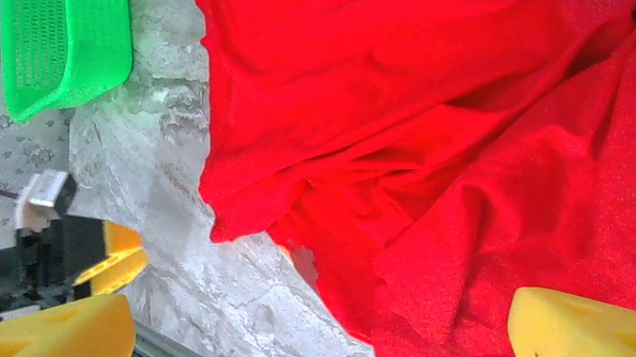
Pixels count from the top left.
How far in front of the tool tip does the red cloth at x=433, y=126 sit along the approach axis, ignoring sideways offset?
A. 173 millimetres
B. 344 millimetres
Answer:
A.
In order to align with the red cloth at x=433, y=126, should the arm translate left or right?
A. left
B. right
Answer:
B.
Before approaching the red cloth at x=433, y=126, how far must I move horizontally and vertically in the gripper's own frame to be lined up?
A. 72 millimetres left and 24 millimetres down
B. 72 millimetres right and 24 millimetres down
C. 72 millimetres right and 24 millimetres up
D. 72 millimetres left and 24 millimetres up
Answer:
B.
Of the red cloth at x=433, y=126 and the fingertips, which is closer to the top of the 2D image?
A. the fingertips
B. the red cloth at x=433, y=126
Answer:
B.
